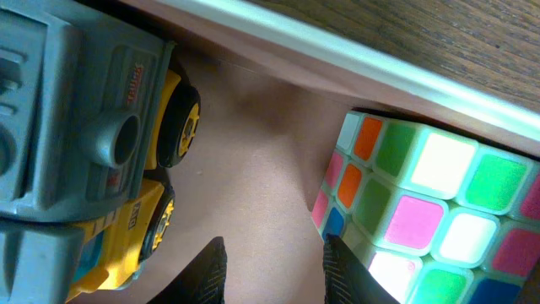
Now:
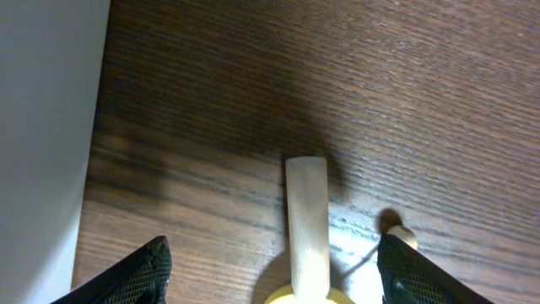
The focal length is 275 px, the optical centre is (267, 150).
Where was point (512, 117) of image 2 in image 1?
out of view
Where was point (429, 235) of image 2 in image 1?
out of view
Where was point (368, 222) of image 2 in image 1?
out of view
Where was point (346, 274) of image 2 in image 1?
out of view
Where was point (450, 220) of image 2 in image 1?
out of view
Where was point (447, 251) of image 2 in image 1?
out of view
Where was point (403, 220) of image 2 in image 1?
out of view
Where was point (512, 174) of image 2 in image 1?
out of view
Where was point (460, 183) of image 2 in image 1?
out of view
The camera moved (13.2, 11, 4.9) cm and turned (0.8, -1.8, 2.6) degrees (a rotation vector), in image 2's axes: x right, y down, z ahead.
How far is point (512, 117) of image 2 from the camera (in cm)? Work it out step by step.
Same point in image 1: out of view, so can't triangulate
Depth by eye ≈ 11.1 cm
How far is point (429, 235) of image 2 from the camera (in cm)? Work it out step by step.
Same point in image 1: out of view, so can't triangulate
Depth by eye ≈ 12.1 cm
